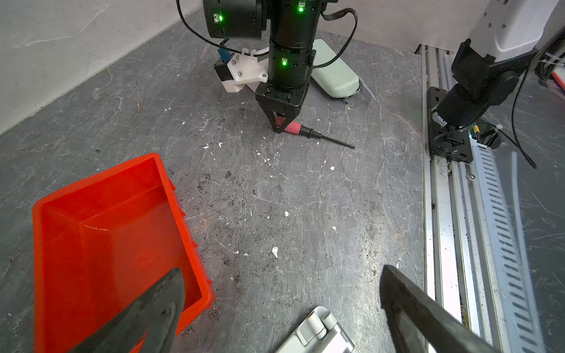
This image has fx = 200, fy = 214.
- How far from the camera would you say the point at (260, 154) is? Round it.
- about 14 inches
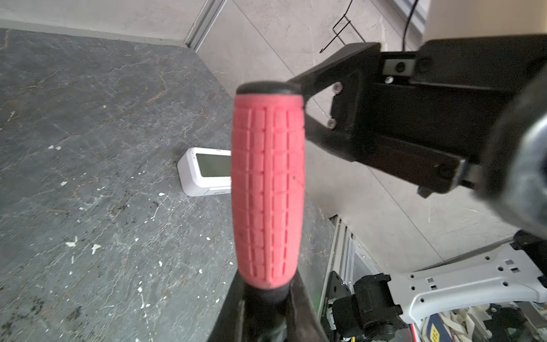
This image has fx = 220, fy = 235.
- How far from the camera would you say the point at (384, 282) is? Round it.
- about 17 inches
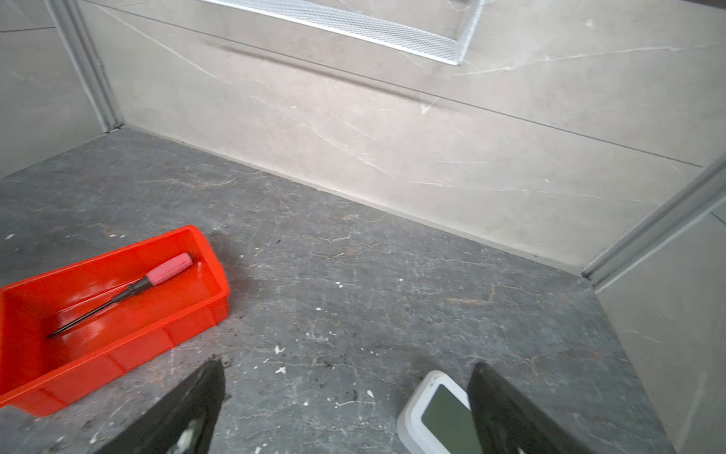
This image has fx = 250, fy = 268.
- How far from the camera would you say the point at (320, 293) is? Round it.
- about 16 inches
